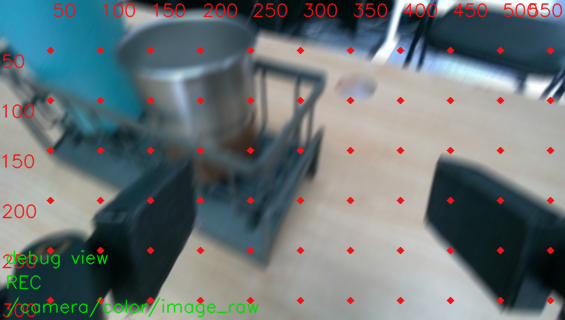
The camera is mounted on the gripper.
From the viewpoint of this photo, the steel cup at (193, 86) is 0.139 metres away.
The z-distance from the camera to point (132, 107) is 0.234 metres.
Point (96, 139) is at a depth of 0.255 metres.
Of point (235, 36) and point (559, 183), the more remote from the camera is point (559, 183).
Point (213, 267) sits 0.204 metres from the camera.
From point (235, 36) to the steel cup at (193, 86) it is 0.061 metres.
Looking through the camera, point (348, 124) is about 0.312 metres away.
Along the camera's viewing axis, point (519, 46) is 0.806 metres out.
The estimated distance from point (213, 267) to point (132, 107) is 0.143 metres.
